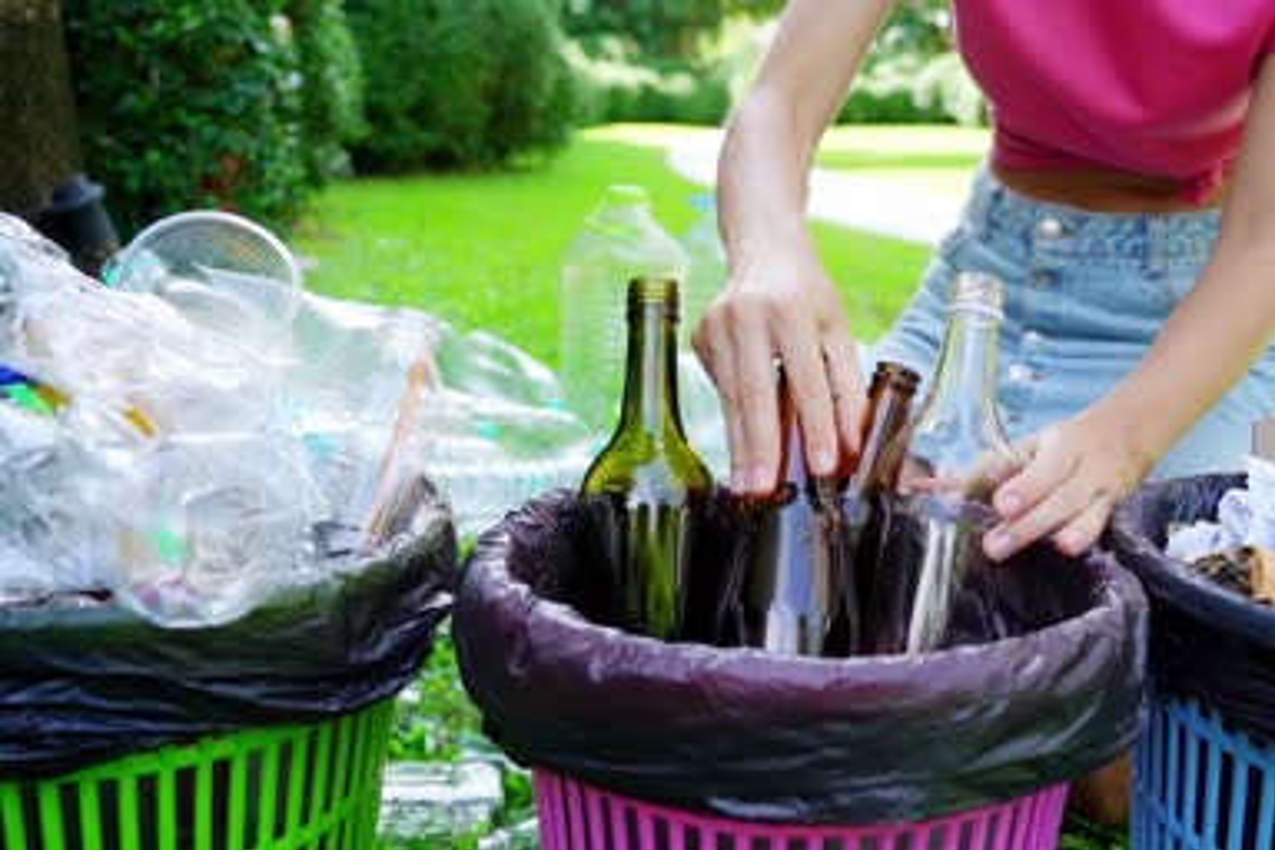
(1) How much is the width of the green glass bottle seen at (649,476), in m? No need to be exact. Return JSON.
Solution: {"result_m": 0.07}
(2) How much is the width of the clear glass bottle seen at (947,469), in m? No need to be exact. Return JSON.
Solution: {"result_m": 0.07}
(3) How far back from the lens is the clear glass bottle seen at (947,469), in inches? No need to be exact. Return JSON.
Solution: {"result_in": 53}
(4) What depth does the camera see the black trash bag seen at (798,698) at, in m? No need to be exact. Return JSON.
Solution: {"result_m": 1.07}
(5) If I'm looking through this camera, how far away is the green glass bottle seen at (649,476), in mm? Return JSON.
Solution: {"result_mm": 1306}
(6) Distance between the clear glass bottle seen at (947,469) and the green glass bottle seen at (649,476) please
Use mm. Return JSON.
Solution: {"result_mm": 175}
